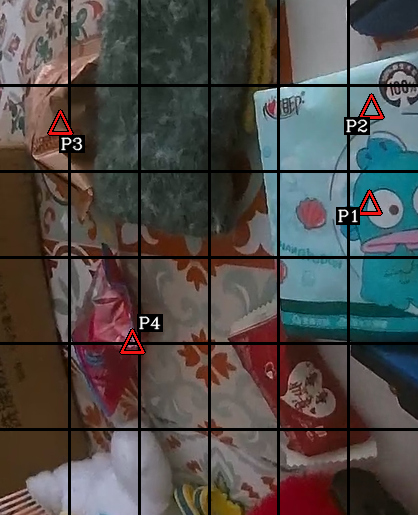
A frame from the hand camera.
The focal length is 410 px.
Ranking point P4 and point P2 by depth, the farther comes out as point P4.
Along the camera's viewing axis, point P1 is 0.091 m out.
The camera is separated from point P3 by 0.165 m.
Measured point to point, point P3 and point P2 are 0.133 m apart.
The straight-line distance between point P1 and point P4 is 0.119 m.
